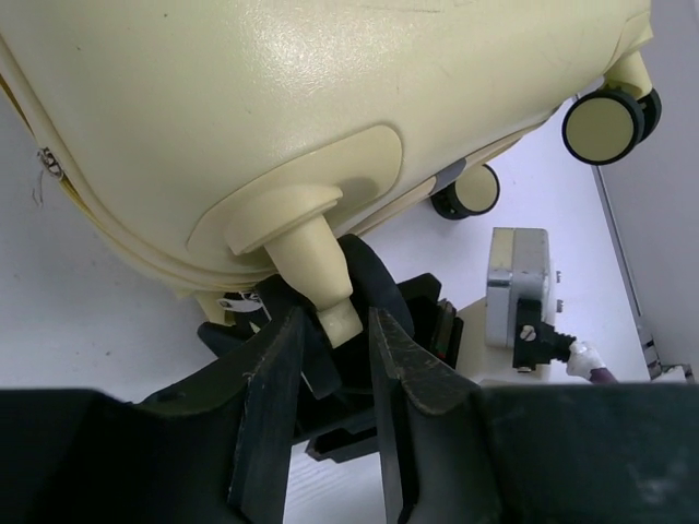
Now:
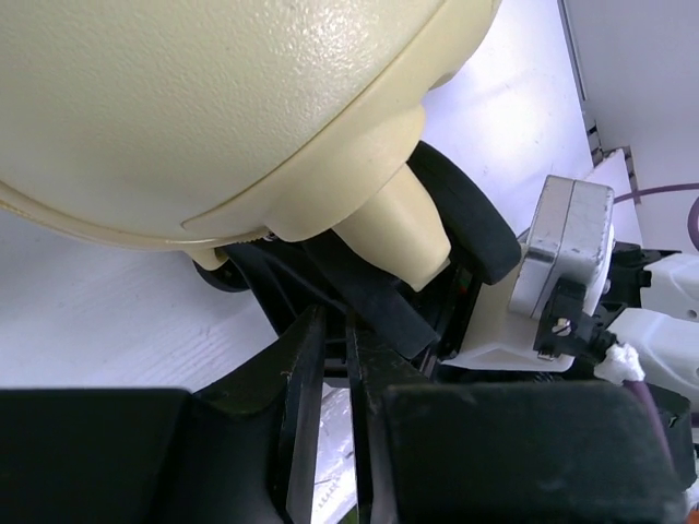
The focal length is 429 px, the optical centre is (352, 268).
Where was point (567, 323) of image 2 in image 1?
moved
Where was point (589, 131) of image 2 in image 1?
[645, 345]
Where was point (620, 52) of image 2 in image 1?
[672, 281]
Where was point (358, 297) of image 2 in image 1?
moved
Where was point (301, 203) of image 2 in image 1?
moved
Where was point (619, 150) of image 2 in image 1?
[679, 366]
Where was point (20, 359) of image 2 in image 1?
hidden
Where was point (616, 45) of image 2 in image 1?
[668, 274]
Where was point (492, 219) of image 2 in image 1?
moved
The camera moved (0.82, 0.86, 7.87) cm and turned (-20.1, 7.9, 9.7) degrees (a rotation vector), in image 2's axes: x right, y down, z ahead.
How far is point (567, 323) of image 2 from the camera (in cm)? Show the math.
In image 1: it moved, so can't triangulate
Depth ≈ 14.9 cm
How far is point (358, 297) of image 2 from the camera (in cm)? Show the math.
In image 1: it moved, so can't triangulate
Depth ≈ 15.1 cm
